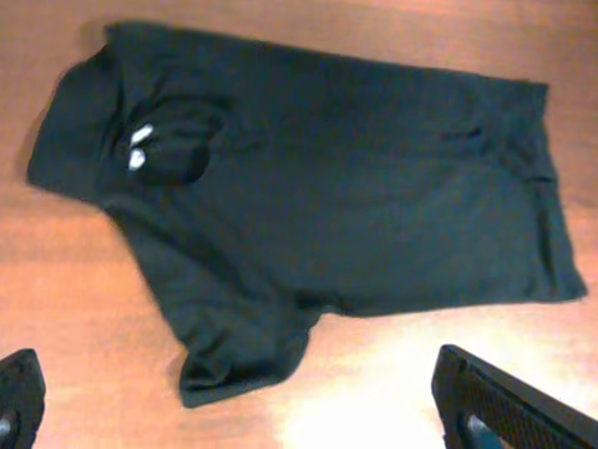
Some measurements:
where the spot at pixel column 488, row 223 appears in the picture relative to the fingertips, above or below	above
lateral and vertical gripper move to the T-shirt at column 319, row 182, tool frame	8.7 centimetres right, then 8.5 centimetres down
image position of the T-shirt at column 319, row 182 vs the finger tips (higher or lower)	higher
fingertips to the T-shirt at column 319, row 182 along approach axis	36.0 centimetres
